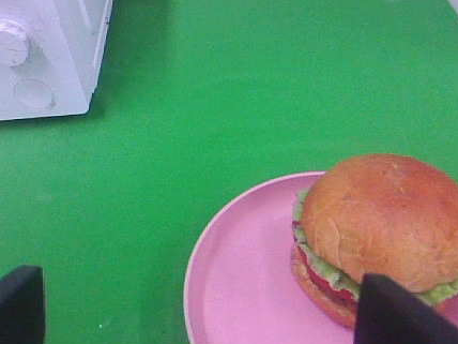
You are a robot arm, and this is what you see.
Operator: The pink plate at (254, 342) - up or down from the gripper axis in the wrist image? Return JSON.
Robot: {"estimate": "down"}
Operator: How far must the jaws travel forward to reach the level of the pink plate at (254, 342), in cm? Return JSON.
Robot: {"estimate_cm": 20.4}
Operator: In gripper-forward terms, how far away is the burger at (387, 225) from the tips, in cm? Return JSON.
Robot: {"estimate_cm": 16.5}
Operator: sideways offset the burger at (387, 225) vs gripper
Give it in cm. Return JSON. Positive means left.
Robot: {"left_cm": -10.5}
